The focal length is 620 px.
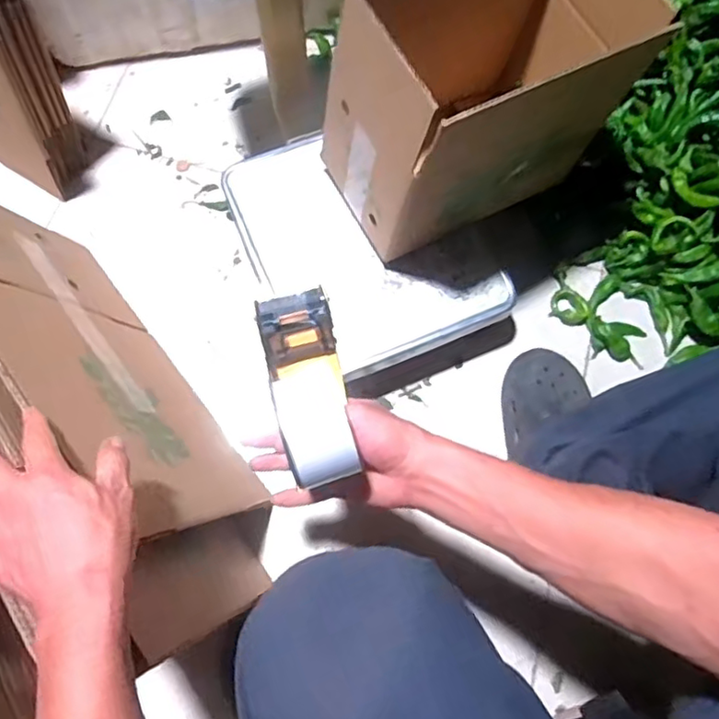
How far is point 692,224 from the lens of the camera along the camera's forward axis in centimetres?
83.4

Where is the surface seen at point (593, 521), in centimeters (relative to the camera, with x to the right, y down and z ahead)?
(15.2, 10.5, 41.3)

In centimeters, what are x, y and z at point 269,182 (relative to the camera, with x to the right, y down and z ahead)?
(-12.0, -23.5, 81.8)

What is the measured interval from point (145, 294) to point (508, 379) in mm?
509

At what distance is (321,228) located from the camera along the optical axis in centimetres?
80.2

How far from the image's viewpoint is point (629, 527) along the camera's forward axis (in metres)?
0.401

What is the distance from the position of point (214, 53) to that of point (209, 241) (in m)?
0.367

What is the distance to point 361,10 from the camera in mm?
564

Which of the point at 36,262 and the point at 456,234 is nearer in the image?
the point at 36,262

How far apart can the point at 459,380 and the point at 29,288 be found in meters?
0.529

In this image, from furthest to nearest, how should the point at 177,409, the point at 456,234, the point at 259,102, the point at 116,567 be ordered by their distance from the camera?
the point at 259,102, the point at 456,234, the point at 177,409, the point at 116,567

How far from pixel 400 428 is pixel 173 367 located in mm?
440

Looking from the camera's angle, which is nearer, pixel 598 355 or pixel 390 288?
pixel 390 288

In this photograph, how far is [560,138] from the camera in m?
0.708

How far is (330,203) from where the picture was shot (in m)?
0.809

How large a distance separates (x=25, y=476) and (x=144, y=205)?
1.969ft

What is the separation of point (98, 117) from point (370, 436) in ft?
2.503

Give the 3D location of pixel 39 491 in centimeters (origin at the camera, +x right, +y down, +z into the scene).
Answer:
(-20.1, 8.2, 38.9)

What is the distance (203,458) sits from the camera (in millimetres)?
686

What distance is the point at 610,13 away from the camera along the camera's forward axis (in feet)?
2.180

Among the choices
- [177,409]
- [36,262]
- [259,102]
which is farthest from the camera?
[259,102]

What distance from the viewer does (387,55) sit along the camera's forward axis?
1.811 ft

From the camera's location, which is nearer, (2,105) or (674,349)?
(2,105)
